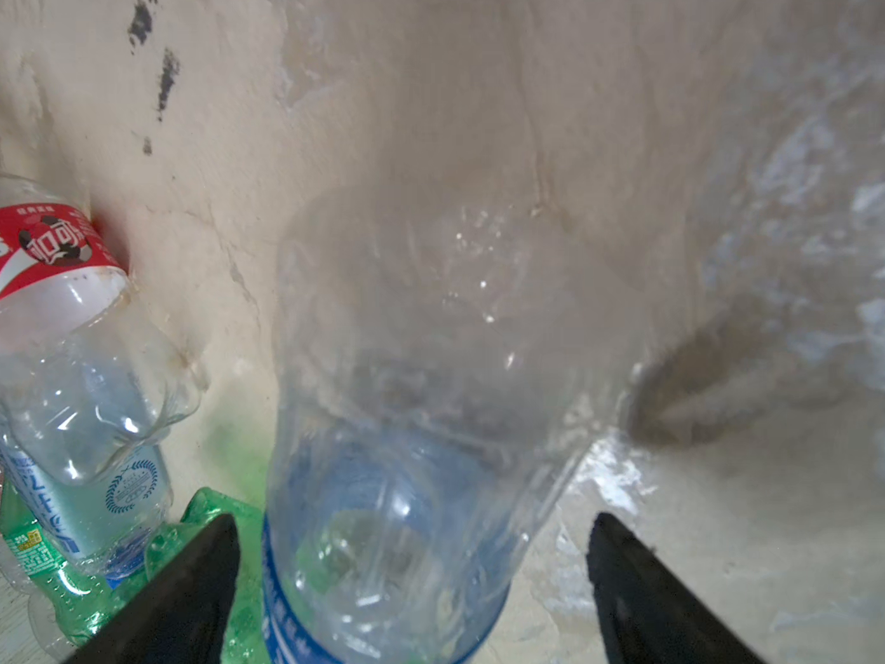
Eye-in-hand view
1. In the camera's view, which way, left or right, should the green bottle at pixel (245, 655) be pushed to move it toward the gripper?
right
2. Hooking the green bottle at pixel (245, 655) and towing it leftward across the picture would take it which way, away from the centre or toward the centre?
away from the centre
